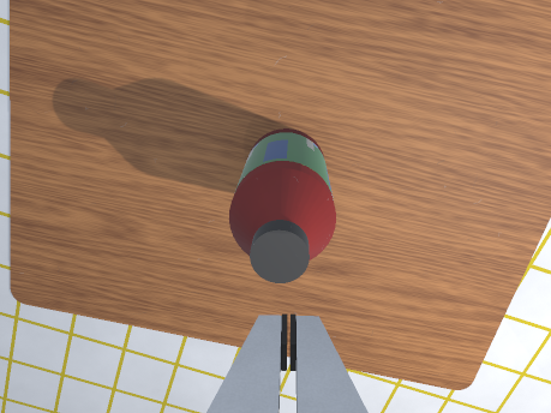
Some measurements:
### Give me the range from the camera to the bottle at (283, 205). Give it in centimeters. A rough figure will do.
Looks like 25 cm.

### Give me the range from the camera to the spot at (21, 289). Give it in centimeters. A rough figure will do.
Looks like 43 cm.

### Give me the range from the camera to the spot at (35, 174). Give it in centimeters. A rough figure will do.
Looks like 39 cm.

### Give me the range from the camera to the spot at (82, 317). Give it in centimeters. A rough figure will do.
Looks like 44 cm.

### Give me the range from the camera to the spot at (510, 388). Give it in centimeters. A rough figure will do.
Looks like 45 cm.

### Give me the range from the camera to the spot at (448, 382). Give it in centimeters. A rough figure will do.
Looks like 45 cm.

